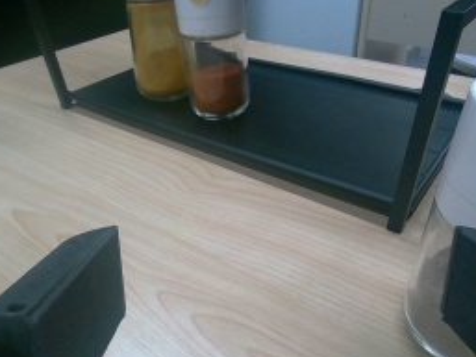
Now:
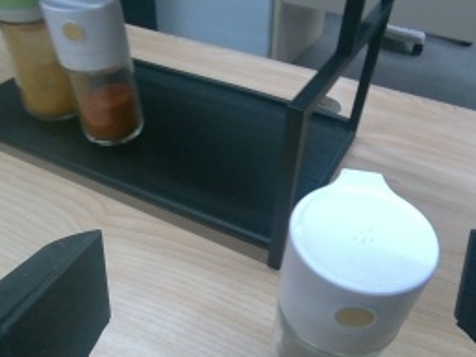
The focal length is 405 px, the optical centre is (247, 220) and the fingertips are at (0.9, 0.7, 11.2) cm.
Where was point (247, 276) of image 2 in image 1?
[364, 238]
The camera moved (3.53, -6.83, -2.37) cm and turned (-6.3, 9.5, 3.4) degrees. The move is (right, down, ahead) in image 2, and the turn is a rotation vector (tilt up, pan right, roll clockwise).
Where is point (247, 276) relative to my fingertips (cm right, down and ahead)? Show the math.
In image 1: (364, 238)
Lens distortion: small
Without the rotation = (364, 238) rotated by (6.3, -9.5, -3.4) degrees = (294, 189)
Disparity in y = 189 - 276 = -87 px
Pixels from centre = 189 - 220 = -31 px
Depth = (focal length * move down - pixels from centre * move ahead) / disparity = (405 * (-6.83) - (-31) * (-2.37)) / (-87) = (-2766.15 - 73.47) / (-87) = -2839.62 / (-87) = 32.6 cm
Right of the camera = (x - centre x) * depth / focal length = (247 - 247) * 32.6 / 405 = 0.0 cm
Down from the camera = (y - centre y) * depth / focal length = (276 - 220) * 32.6 / 405 = 4.5 cm
From the fingertips = (right, down, depth) - fingertips = (0.0, 4.5, 32.6) - (0.9, 0.7, 11.2) = (-0.9, 3.8, 21.4) cm
Would closing now pinch that exact spot? no
